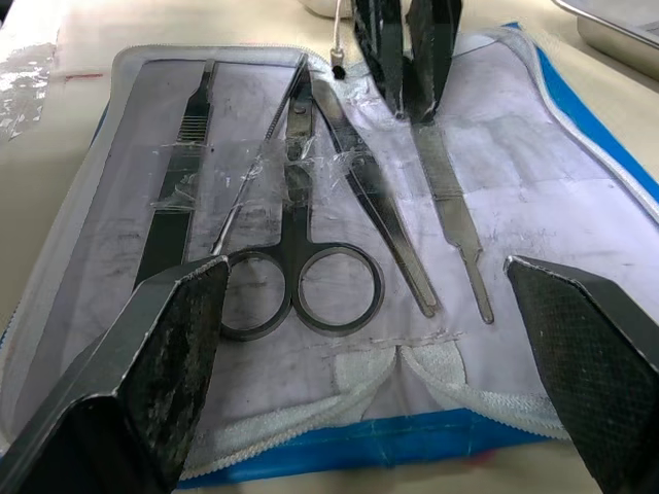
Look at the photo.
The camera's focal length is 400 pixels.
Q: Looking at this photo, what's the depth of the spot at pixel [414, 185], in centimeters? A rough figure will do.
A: ~13 cm
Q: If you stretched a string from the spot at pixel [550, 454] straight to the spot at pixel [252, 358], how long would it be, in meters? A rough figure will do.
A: ~0.07 m
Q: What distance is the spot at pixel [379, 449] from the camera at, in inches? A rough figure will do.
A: ~3 in
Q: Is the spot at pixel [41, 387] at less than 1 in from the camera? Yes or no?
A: no
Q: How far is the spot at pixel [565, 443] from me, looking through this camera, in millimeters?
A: ~83 mm
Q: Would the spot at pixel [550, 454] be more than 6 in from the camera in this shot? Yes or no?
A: no
